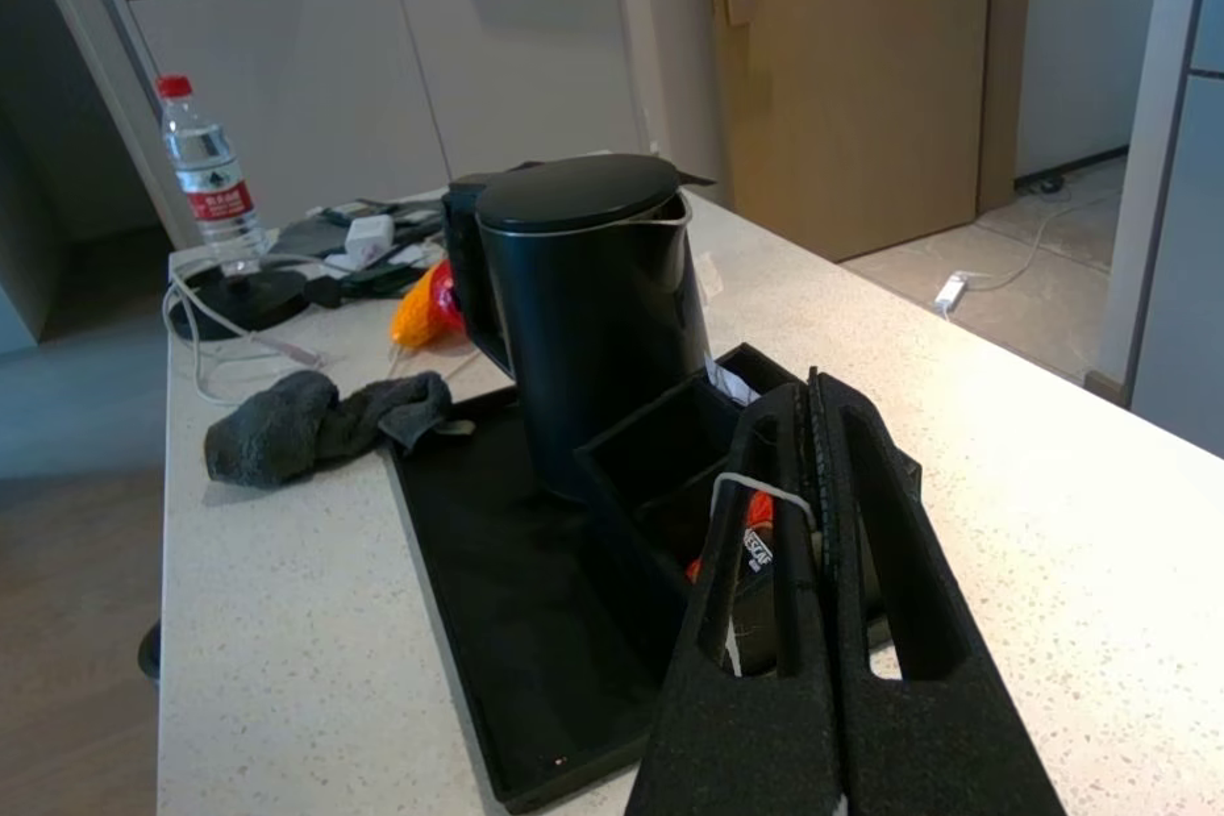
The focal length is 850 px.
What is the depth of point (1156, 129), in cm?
150.5
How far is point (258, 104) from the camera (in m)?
1.759
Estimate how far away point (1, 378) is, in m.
2.808
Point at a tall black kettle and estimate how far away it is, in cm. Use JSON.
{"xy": [567, 229], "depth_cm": 44.5}
